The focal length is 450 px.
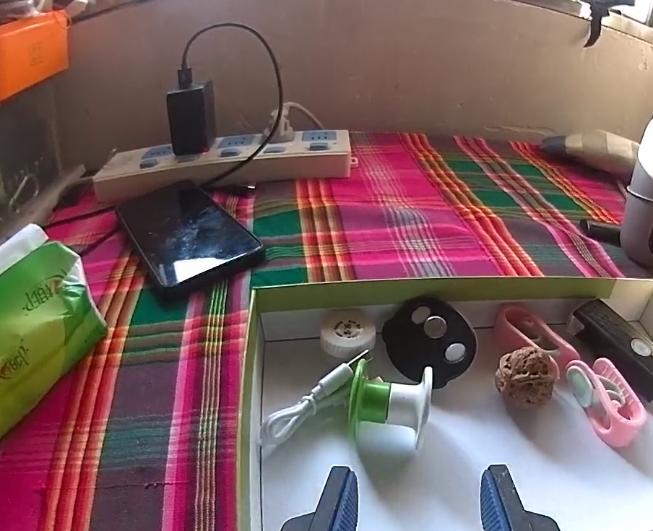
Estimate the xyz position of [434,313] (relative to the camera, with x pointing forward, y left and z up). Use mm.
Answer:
(210, -52, -23)

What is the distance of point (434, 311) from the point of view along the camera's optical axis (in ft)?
0.692

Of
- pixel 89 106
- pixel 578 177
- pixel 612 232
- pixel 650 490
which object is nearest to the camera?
pixel 650 490

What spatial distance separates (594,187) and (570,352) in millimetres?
330

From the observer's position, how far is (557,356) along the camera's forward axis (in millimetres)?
201

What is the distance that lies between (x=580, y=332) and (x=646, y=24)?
0.589 metres

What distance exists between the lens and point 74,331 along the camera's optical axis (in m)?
0.215

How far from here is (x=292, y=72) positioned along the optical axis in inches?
20.46

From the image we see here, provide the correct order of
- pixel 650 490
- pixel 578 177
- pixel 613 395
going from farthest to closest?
pixel 578 177 → pixel 613 395 → pixel 650 490

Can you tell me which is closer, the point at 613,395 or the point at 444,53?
the point at 613,395

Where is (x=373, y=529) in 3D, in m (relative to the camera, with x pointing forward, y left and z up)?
(0.144, -0.015, -0.097)

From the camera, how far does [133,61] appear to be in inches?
18.96

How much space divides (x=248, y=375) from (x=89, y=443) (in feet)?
0.311

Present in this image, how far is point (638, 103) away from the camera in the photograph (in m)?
0.530

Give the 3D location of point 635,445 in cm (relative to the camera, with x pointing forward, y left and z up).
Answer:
(16.3, -14.8, -8.2)

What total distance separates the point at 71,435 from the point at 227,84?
1.473 feet

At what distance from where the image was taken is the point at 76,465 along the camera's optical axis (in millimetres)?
173

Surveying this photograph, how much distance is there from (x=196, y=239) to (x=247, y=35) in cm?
31.8

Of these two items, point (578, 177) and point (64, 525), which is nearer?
point (64, 525)

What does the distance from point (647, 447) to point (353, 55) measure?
512 millimetres

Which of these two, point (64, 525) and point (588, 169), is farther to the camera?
point (588, 169)

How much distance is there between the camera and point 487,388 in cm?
19.9

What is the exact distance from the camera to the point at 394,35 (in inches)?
19.71
